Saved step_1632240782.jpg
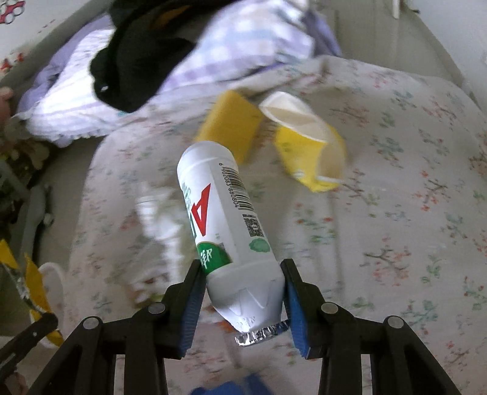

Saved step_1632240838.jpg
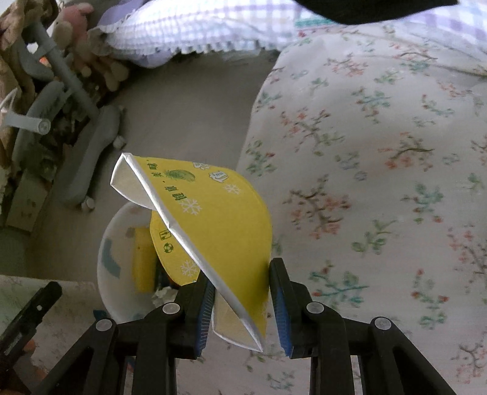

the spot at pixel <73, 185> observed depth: 79 cm
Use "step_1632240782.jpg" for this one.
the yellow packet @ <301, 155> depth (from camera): 24 cm
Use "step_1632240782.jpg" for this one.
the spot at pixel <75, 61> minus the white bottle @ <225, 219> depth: 67 cm
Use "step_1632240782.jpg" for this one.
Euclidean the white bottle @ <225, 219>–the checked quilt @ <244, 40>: 25 cm
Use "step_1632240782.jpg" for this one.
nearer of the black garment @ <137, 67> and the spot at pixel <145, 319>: The spot at pixel <145, 319>
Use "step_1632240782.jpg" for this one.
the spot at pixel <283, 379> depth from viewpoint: 16 cm
